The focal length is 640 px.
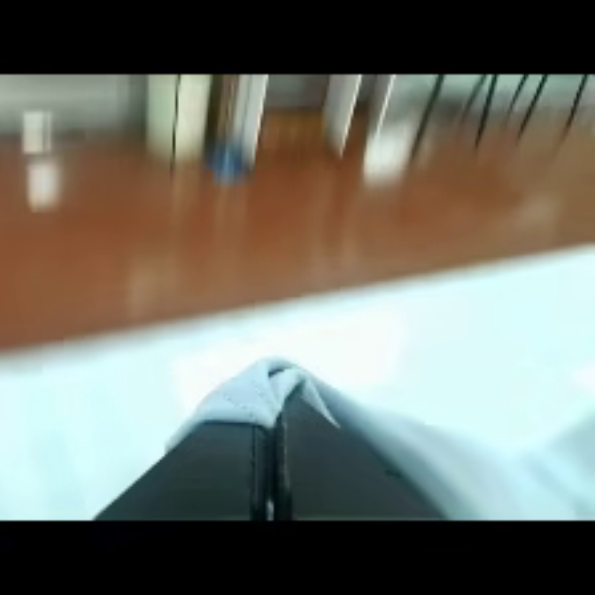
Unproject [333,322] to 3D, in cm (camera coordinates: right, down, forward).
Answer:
(8.9, 2.4, 101.2)

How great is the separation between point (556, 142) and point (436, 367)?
328.0 centimetres

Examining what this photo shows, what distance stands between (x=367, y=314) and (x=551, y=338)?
0.326 metres

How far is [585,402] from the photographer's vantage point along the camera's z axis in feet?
3.227

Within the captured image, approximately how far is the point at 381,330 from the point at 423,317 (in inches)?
3.71

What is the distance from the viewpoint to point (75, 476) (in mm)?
721

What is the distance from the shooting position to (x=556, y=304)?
3.844 feet

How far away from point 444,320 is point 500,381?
0.144 m

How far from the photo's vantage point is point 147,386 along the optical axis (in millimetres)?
842

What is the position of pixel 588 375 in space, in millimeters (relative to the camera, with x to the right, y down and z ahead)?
(504, 111, 1034)

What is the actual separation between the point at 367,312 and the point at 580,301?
0.441m

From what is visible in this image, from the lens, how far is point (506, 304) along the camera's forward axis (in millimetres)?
1142

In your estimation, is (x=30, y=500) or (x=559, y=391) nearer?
(x=30, y=500)

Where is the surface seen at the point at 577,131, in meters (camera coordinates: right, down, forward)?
(1.861, -1.093, 3.950)

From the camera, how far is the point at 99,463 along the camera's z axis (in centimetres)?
74.0

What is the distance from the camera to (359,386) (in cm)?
91.8

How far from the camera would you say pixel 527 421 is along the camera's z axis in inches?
36.62

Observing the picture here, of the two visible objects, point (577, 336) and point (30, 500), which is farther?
point (577, 336)

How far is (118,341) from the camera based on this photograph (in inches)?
35.15

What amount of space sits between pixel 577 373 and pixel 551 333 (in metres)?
0.093
